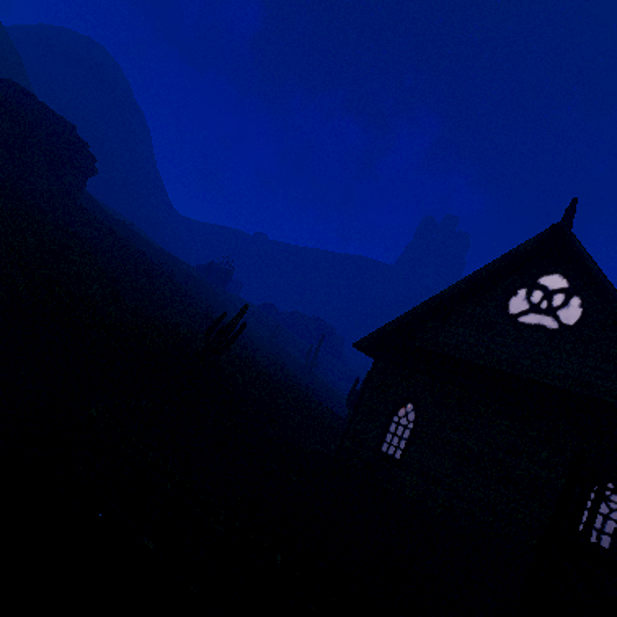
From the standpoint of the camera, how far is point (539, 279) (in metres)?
16.2

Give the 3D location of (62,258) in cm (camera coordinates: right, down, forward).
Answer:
(-1070, -215, 2231)

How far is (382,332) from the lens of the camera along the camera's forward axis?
60.0 feet

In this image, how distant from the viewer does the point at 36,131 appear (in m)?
37.0

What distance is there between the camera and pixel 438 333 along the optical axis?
699 inches

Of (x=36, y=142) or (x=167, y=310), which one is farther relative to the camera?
(x=36, y=142)

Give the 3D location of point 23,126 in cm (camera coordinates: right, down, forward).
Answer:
(-2020, -1288, 3607)

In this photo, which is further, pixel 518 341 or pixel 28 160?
pixel 28 160

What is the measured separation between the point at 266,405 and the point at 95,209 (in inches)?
1336

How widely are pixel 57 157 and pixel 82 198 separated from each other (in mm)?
8740

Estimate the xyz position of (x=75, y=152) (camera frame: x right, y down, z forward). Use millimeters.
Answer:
(-18685, -12496, 41079)

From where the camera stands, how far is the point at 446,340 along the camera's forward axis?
57.3ft

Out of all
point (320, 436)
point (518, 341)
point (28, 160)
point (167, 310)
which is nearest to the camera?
point (518, 341)

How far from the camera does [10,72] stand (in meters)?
63.6

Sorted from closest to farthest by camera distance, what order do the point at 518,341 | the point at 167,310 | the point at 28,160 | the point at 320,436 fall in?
the point at 518,341
the point at 320,436
the point at 167,310
the point at 28,160

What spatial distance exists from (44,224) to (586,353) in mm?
23716

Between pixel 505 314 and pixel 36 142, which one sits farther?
pixel 36 142

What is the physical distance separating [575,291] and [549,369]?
7.83 ft

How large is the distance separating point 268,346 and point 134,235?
60.7ft

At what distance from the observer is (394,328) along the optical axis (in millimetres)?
18221

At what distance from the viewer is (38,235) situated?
22.2 metres

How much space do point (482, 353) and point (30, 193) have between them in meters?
29.0

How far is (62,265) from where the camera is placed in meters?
21.3
